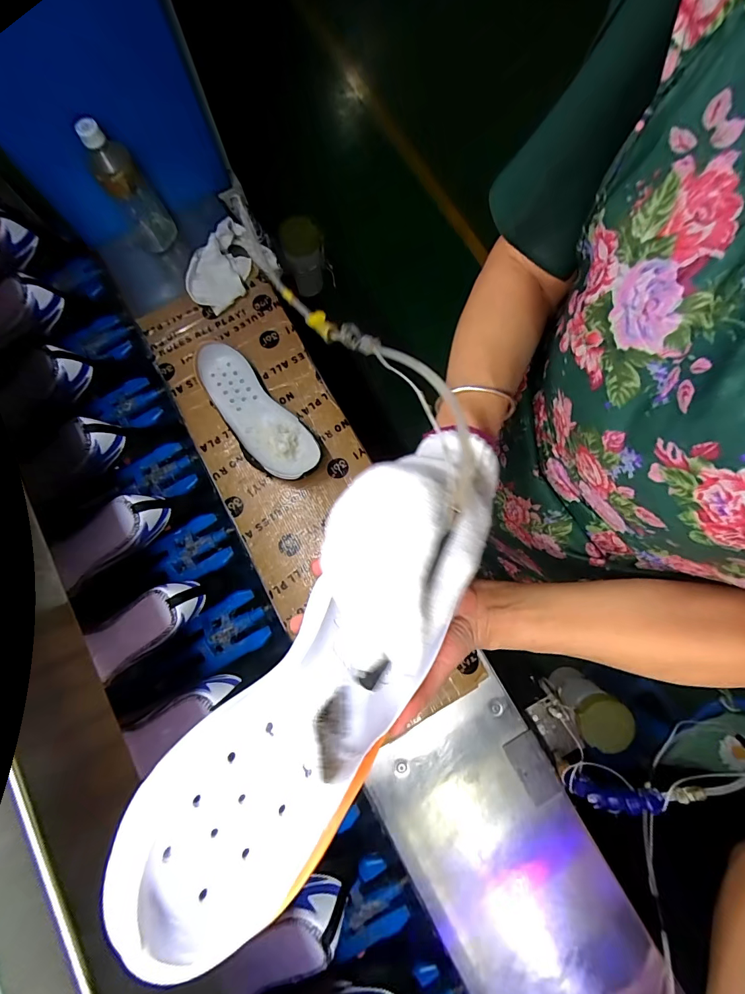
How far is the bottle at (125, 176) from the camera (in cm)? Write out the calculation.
Edges: (80, 117), (170, 250)
Actual span ≈ 24.0 cm
Span in pixels = √((170 − 80)² + (250 − 117)²) = 161 px
Focal length ≈ 390 px
Distance = focal length × actual span / span in pixels = 390 × 24.0 / 161 = 58.1 cm
